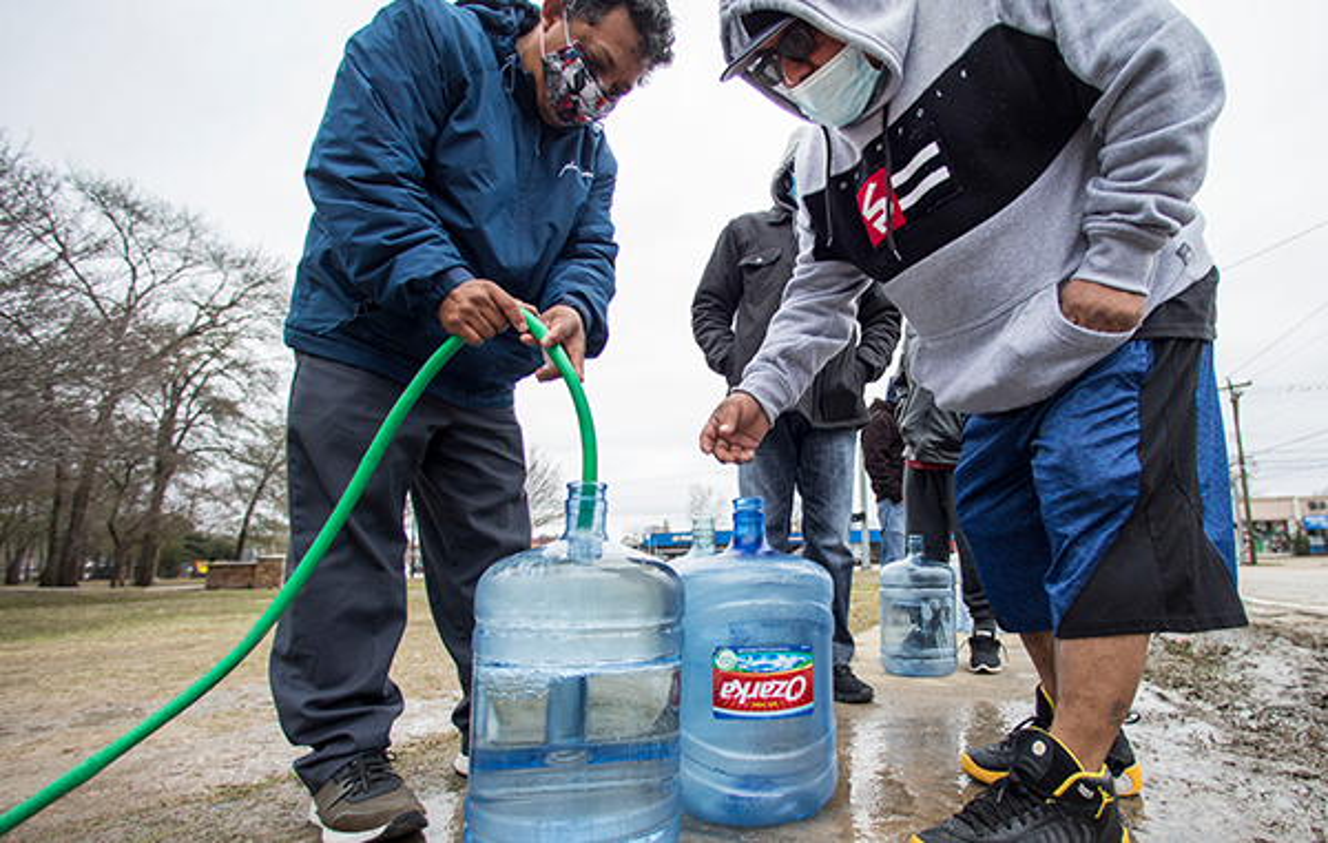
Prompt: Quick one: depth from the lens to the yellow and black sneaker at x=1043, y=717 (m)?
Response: 1.350 metres

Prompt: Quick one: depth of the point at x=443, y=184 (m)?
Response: 1.376 metres

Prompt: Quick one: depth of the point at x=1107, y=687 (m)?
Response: 1.040 metres

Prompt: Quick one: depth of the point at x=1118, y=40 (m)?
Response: 1.047 metres

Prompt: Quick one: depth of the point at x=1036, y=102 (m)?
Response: 1.142 metres

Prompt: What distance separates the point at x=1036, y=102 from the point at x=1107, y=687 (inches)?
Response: 30.2 inches

